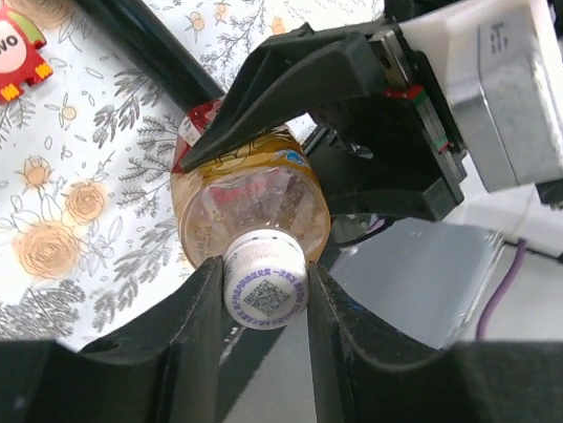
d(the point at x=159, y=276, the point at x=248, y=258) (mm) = 233
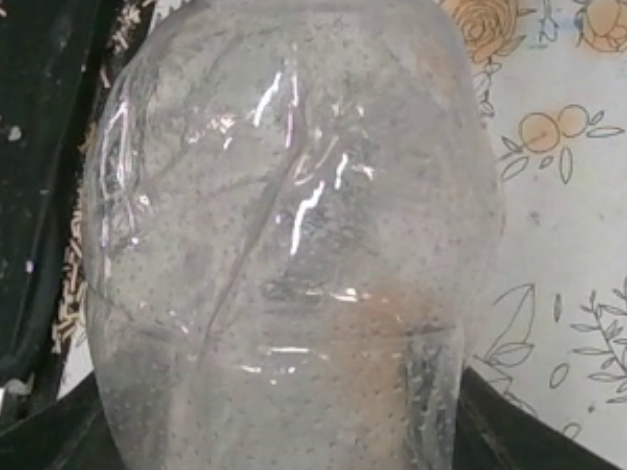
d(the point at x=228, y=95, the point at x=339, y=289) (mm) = 24
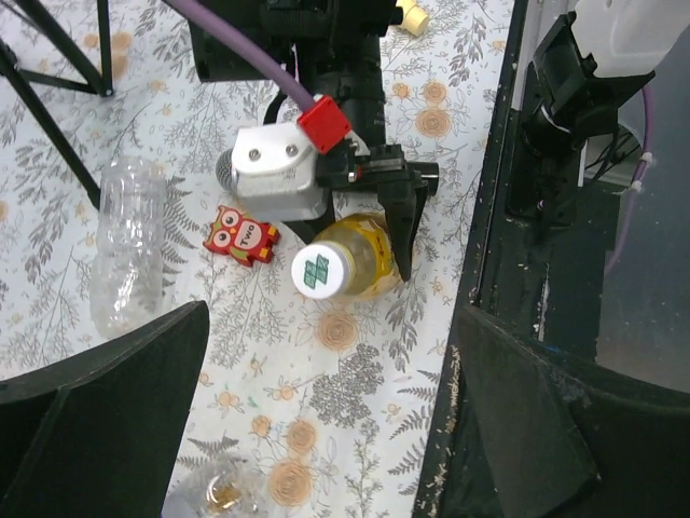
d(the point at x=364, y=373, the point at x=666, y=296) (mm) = 314
